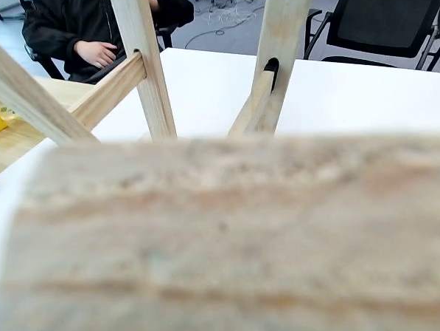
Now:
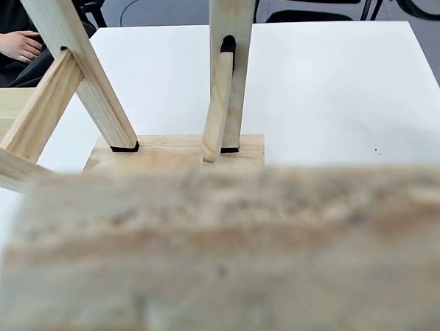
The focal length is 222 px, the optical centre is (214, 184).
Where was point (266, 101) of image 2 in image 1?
[300, 124]
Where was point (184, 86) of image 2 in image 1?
[227, 101]
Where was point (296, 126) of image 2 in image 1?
hidden
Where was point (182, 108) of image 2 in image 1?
[221, 118]
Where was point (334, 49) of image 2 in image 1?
[376, 89]
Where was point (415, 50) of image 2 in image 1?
out of view
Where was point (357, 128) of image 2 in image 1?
hidden
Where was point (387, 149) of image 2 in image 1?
hidden
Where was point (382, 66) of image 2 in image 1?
[422, 111]
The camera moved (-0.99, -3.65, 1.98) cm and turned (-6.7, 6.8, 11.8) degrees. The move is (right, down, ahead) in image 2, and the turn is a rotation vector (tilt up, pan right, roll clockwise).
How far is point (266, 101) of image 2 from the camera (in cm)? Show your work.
Same point in image 1: (300, 124)
Lens distortion: small
Without the rotation = (300, 124) rotated by (6.7, -6.8, -11.8) degrees = (257, 84)
Parallax in y = 84 − 101 = -17 px
Pixels from centre = 84 − 184 = -100 px
Depth = (focal length × move down − pixels from centre × move ahead) / parallax = (222 × (-3.65) − (-100) × 1.98) / (-17) = (-810.3 − (-198)) / (-17) = -612.3 / (-17) = 36.0 cm
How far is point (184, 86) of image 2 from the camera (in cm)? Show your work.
Same point in image 1: (227, 101)
Lens distortion: small
Without the rotation = (227, 101) rotated by (6.7, -6.8, -11.8) degrees = (180, 71)
Parallax in y = 71 − 86 = -15 px
Pixels from centre = 71 − 184 = -113 px
Depth = (focal length × move down − pixels from centre × move ahead) / parallax = (222 × (-3.65) − (-113) × 1.98) / (-15) = (-810.3 − (-223.74)) / (-15) = -586.56 / (-15) = 39.1 cm
